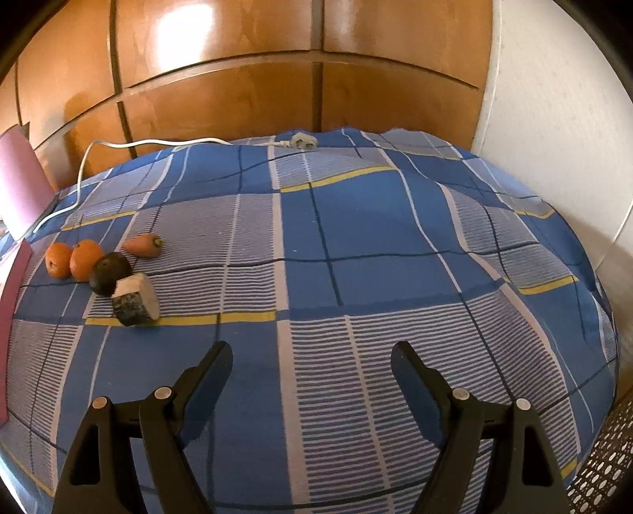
depth to the spot at pixel <479, 346>	13cm
depth at the spot at pixel <327, 373>	12cm
the spot at pixel <472, 212> distance to camera	20cm
